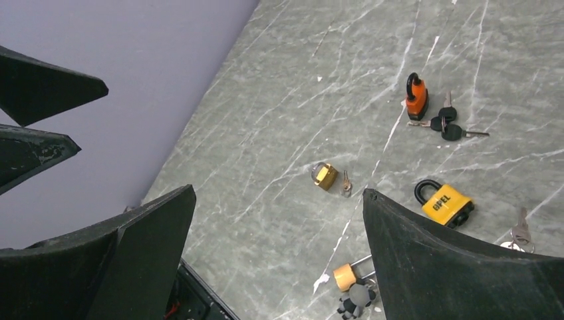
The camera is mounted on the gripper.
**Which is at a greater distance from the camera, the point at (102, 78) or the point at (534, 237)?**
the point at (102, 78)

**Looking at this photo, what's the depth of the point at (199, 294)? [centimetres]**
approx. 50.3 centimetres

**Which one's nearer, the point at (465, 132) or the point at (455, 240)?**
the point at (455, 240)

